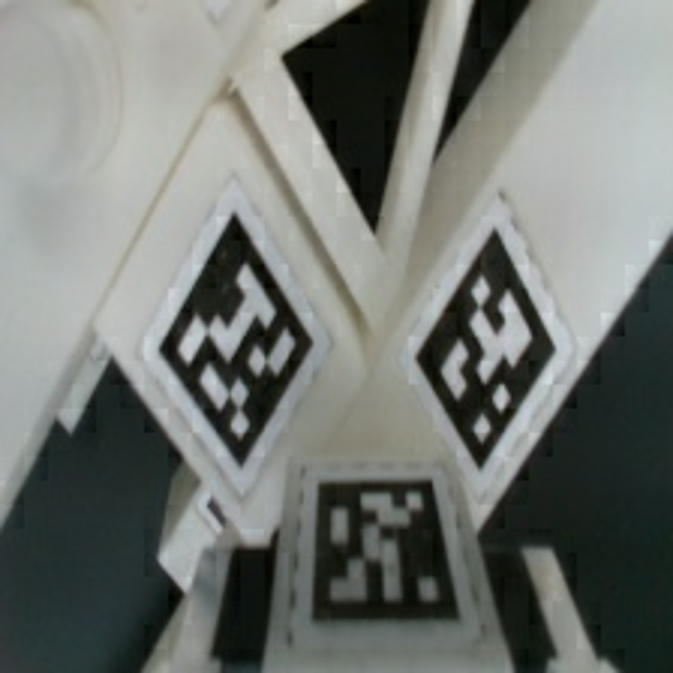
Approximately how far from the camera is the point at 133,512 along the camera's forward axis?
183 mm

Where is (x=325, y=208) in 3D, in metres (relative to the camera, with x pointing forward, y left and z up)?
(0.086, 0.003, 0.012)

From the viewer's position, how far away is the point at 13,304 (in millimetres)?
76

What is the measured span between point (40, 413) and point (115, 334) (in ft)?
0.050

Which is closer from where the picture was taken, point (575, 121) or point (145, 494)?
point (575, 121)

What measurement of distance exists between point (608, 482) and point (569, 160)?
0.327ft

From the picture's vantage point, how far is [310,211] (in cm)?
8.5

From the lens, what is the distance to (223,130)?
2.93 inches

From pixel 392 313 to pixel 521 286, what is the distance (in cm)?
2.3

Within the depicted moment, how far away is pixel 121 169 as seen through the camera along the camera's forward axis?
7.4 centimetres

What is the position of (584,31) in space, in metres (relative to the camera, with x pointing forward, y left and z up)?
(0.077, -0.039, 0.027)

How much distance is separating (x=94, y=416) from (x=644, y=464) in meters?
0.190

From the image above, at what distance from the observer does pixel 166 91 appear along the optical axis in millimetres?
73

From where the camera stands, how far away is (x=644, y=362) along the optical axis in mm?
148

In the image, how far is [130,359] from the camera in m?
0.079

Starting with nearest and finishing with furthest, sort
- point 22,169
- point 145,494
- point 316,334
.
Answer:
point 22,169 < point 316,334 < point 145,494

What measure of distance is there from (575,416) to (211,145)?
0.125 meters

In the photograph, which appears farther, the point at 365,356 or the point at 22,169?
the point at 365,356

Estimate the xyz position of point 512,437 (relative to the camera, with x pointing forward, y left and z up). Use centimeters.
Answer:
(8.8, -3.2, -1.1)

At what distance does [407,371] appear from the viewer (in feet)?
0.276

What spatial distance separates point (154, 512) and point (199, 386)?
0.384ft

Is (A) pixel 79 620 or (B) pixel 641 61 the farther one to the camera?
(A) pixel 79 620

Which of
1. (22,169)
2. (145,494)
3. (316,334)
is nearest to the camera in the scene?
(22,169)
